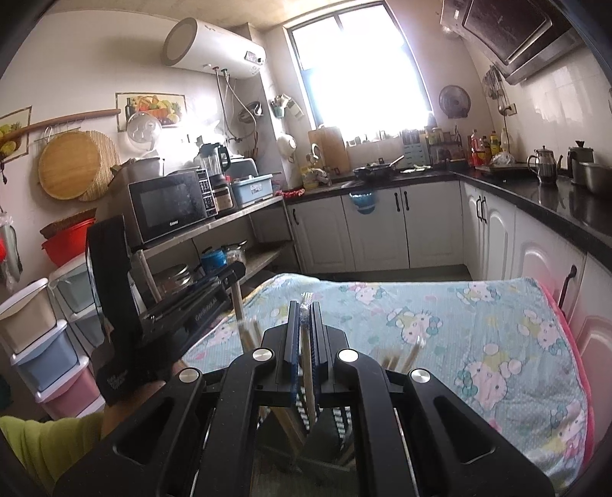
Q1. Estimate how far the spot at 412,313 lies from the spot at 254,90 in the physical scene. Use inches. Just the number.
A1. 84.7

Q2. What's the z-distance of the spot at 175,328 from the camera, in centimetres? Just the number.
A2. 12.1

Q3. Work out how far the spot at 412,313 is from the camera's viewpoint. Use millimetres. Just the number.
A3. 433

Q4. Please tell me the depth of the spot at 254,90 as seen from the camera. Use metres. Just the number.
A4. 1.730

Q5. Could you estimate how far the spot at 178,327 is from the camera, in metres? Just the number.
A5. 0.123

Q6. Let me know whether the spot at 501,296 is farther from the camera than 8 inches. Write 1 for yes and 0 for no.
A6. 1

